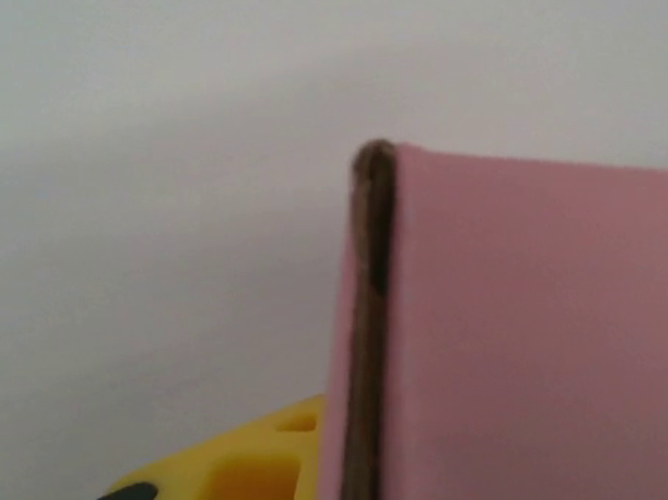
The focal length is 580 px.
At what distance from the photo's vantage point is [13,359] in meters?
0.144

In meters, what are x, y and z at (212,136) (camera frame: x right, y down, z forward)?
(-0.037, -0.035, 0.179)

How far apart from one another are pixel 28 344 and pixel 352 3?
0.510 ft

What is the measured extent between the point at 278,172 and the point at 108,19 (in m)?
0.094

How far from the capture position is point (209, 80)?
19.0cm

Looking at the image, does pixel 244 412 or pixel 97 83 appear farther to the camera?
pixel 97 83

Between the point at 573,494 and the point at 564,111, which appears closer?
the point at 573,494

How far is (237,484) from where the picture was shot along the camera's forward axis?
0.238 feet

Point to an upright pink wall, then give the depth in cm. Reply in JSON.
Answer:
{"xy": [602, 356], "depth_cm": 4.4}

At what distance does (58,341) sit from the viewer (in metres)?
0.146

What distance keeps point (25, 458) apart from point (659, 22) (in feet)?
0.806

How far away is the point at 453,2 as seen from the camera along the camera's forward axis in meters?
0.212

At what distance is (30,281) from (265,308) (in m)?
0.062

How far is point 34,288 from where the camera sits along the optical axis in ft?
0.502

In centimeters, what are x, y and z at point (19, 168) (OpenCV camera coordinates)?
(-9.2, -2.4, 17.2)

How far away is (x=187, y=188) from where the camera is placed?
0.554 ft

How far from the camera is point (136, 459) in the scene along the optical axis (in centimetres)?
13.3

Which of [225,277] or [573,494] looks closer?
[573,494]
